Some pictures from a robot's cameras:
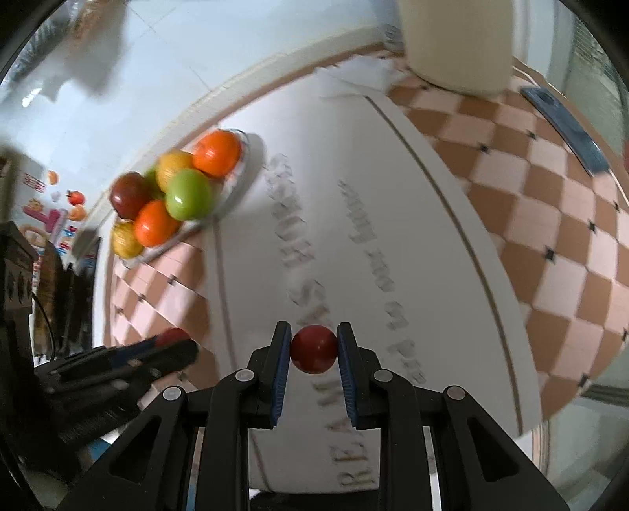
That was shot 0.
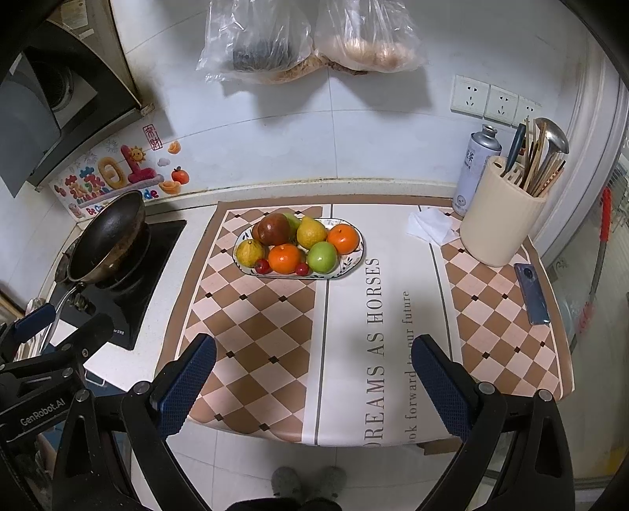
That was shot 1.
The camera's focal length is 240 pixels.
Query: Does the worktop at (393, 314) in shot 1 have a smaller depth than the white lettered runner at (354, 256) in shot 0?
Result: no
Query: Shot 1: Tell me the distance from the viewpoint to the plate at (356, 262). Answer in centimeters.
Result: approx. 46.4 centimetres
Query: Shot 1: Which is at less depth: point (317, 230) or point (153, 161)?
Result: point (317, 230)
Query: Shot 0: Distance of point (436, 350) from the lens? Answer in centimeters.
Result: approx. 15.4 centimetres
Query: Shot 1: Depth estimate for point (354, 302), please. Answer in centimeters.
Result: approx. 44.6 centimetres
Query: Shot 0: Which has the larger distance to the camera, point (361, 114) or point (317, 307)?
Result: point (361, 114)
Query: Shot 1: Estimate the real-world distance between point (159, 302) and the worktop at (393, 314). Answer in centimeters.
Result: approx. 51.9 centimetres
